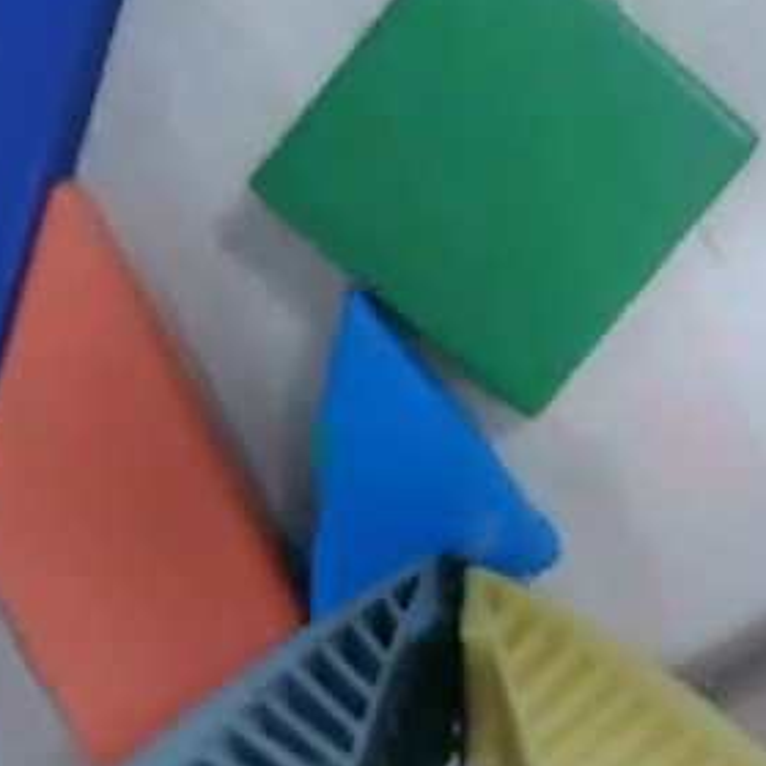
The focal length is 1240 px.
Q1. How far does the green square lie from the point of view of this shot in mm? Tell me briefly.
A1. Looking through the camera, the green square is about 117mm away.

Q2. width of the green square in mm? Tell me briefly.
A2. The real-world width of the green square is close to 35mm.

Q3. For this image, determine the depth of the small blue triangle at (410, 481). Answer in mm. Tell me briefly.
A3. Relative to the camera, the small blue triangle at (410, 481) sits at a depth of 120mm.

